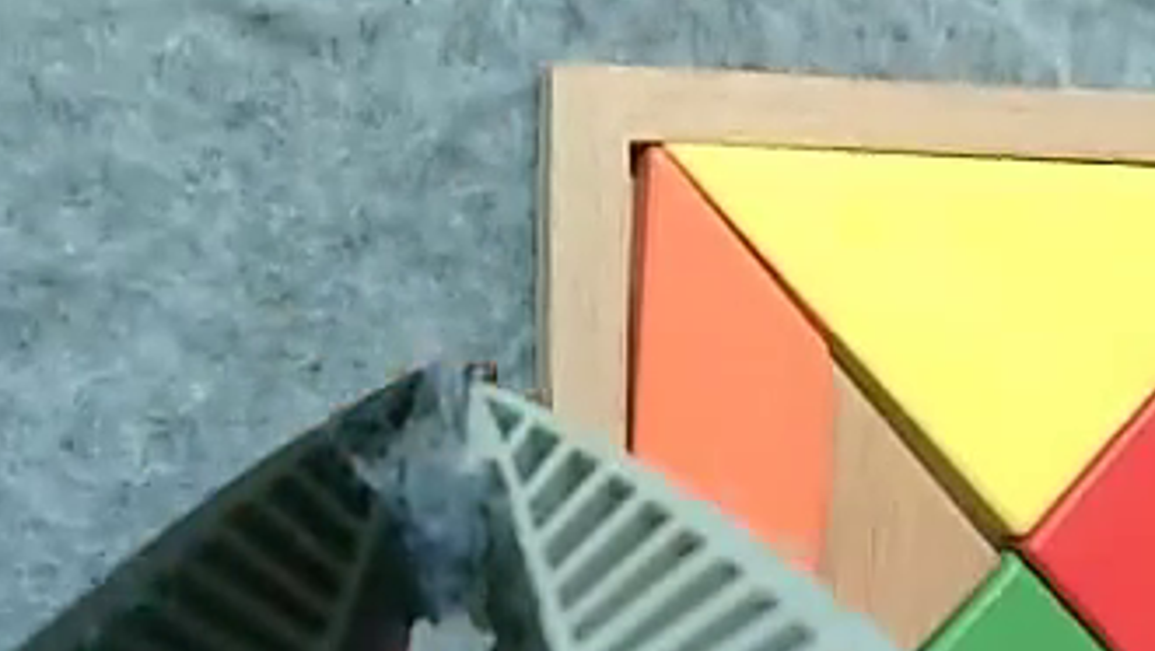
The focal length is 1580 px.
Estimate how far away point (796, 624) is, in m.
0.10
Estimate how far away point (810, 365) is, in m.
0.20
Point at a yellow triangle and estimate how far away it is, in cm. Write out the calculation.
Location: (1016, 302)
Edge pixels: (984, 504), (1001, 158)
Apparent size = √((1001 - 984)² + (504 - 158)²) = 346 px
Actual size ≈ 4.5 cm
Depth = focal length · actual size / apparent size = 1580 · 4.5 / 346 = 20.5 cm
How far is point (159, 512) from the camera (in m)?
0.19
